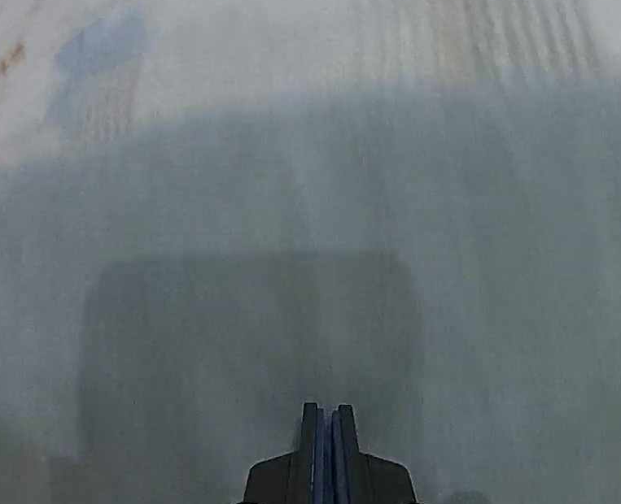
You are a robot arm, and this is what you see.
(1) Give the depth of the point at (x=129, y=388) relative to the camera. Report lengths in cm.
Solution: That's 19.6 cm.
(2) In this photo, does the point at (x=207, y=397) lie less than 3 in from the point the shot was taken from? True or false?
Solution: false
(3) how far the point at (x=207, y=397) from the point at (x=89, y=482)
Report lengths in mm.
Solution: It comes to 72 mm.
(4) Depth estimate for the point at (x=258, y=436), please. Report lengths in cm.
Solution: 17.2 cm.
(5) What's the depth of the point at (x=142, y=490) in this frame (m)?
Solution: The point at (x=142, y=490) sits about 0.177 m away.
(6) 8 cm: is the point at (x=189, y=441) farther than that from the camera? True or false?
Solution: true
